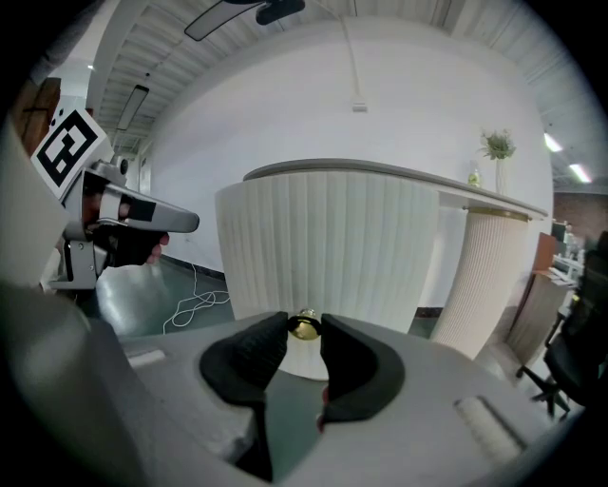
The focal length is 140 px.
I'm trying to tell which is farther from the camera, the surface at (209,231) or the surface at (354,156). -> the surface at (209,231)
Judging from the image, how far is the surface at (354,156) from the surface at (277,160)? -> 19 in
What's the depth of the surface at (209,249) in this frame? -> 50 in
